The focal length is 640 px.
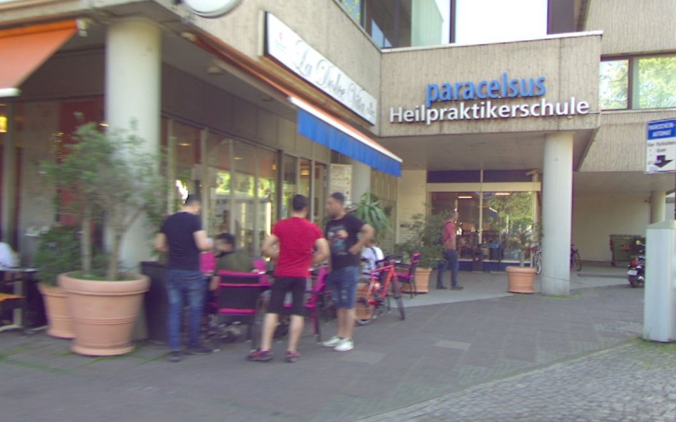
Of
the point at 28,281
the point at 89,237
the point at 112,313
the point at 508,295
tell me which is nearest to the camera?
the point at 112,313

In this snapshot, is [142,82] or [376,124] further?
[376,124]

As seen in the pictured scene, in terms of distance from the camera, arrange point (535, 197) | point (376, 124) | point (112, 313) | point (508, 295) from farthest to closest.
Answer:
point (535, 197)
point (376, 124)
point (508, 295)
point (112, 313)

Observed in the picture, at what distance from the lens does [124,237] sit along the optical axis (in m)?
7.09

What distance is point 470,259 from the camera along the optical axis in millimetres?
22950

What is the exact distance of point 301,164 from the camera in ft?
52.7

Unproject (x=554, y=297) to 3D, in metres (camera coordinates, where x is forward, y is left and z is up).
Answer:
(13.70, -4.47, -1.74)

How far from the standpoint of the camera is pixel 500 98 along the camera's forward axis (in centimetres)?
1470

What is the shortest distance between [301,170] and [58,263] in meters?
10.2

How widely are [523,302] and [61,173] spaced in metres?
9.03

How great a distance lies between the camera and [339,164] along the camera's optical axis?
16.0 m

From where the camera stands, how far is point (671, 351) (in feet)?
27.7

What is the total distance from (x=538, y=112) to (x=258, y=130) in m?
6.38

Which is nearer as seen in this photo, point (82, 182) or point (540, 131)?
point (82, 182)

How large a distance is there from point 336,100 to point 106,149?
20.9 ft

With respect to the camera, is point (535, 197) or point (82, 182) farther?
point (535, 197)

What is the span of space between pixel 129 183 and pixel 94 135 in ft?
3.17

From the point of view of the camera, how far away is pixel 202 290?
667 centimetres

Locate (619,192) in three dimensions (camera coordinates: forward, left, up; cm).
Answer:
(3667, -1535, 95)

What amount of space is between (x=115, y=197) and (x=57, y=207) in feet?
3.34

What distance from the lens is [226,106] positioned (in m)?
10.7

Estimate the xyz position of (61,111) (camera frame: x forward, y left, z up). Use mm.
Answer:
(10031, 4446, 1540)

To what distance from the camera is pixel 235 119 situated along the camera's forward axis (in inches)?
433
